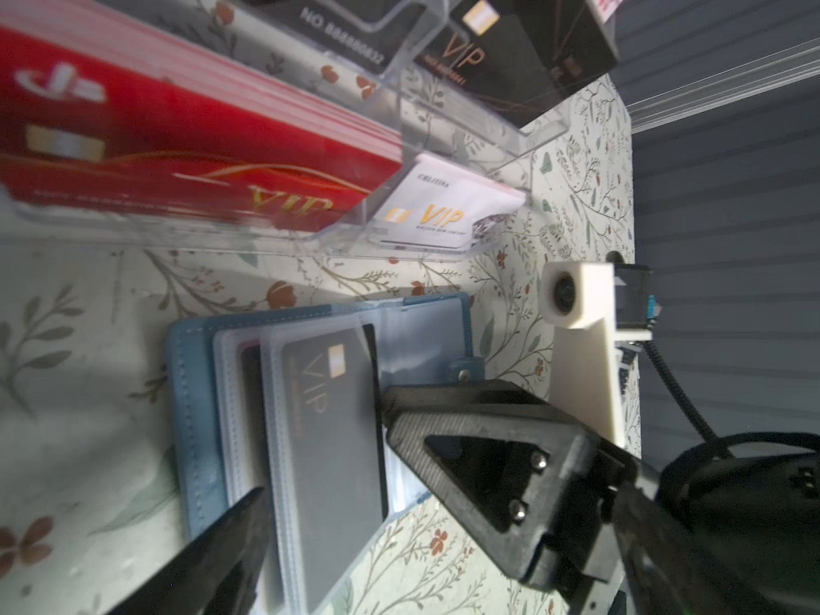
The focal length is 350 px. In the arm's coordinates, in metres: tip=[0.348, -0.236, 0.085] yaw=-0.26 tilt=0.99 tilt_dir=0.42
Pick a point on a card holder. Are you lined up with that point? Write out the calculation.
Card holder: pixel (187, 415)
Going straight down, the gripper lands at: (327, 464)
Gap right in the image ≈ -0.042 m
Gap up in the image ≈ 0.022 m
Image right, in the arm's axes = (cos(yaw), sin(yaw)) = (cos(-0.26), sin(-0.26)) = (0.966, -0.257)
Image up, in the arm's axes = (-sin(yaw), cos(yaw)) = (0.257, 0.966)
Move = gap right · image right + gap up · image up = -0.042 · (0.966, -0.257) + 0.022 · (0.257, 0.966) = (-0.035, 0.032) m
Goal = tip + move = (0.348, -0.236) + (-0.035, 0.032) = (0.313, -0.204) m
Length of the move = √((-0.035)² + 0.032²) = 0.047 m
Lined up (within 0.02 m)? 0.047 ≥ 0.02, so no
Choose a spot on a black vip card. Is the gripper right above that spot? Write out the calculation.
Black vip card: pixel (329, 453)
Going straight down, the gripper lands at: (327, 464)
Gap right in the image ≈ 0.001 m
Gap up in the image ≈ 0.003 m
Image right, in the arm's axes = (cos(yaw), sin(yaw)) = (cos(-0.26), sin(-0.26)) = (0.966, -0.257)
Image up, in the arm's axes = (-sin(yaw), cos(yaw)) = (0.257, 0.966)
Move = gap right · image right + gap up · image up = 0.001 · (0.966, -0.257) + 0.003 · (0.257, 0.966) = (0.002, 0.003) m
Goal = tip + move = (0.348, -0.236) + (0.002, 0.003) = (0.350, -0.233) m
Length of the move = √(0.002² + 0.003²) = 0.004 m
Lined up (within 0.02 m)? 0.004 < 0.02, so yes
